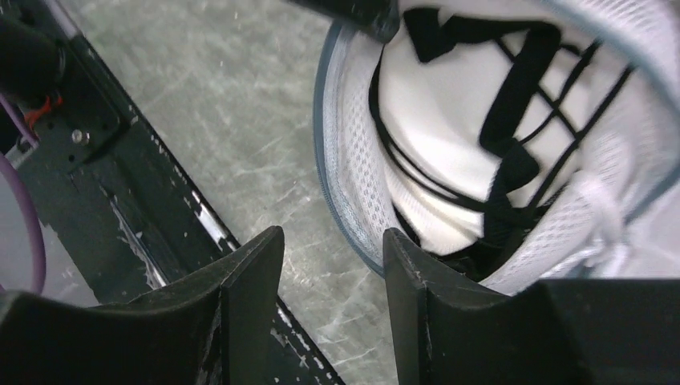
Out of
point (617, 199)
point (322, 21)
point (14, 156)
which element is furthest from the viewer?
point (14, 156)

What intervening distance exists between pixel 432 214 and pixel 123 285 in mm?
252

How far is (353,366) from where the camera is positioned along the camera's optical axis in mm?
242

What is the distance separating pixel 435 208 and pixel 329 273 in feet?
0.348

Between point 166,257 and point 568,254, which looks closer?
point 568,254

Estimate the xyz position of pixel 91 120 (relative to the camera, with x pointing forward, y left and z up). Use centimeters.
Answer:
(30.0, 22.3, 6.1)

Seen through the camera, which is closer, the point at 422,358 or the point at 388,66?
the point at 422,358

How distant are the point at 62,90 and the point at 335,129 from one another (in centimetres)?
29.1

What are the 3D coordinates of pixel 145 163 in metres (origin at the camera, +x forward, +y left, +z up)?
(0.293, 0.170, 0.024)

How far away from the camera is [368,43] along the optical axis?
0.600ft

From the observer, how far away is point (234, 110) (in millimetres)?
286

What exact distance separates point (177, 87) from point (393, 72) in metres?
0.206

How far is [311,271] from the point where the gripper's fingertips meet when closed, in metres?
0.116

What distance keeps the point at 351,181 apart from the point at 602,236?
0.115 meters

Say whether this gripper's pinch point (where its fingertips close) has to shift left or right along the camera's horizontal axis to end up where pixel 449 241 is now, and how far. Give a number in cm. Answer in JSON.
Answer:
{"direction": "right", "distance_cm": 5.8}

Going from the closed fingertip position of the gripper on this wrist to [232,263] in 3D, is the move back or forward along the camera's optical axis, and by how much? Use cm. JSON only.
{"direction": "back", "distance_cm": 5.0}

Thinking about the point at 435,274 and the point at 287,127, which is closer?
the point at 435,274

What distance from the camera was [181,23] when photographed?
12.14 inches

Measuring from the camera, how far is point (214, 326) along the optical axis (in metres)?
0.070

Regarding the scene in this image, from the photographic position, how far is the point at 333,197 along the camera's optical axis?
18.4 centimetres

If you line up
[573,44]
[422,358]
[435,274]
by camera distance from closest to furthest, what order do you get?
[422,358] → [435,274] → [573,44]

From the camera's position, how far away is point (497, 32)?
0.180 metres

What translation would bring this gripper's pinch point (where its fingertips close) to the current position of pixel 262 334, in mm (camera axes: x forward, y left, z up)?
(-41, 20, -26)

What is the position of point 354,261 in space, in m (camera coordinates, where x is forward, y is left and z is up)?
(0.251, -0.006, -0.051)

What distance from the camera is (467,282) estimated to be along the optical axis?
0.086 meters

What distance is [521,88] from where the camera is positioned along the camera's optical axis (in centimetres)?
18.3

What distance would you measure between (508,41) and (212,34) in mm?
242
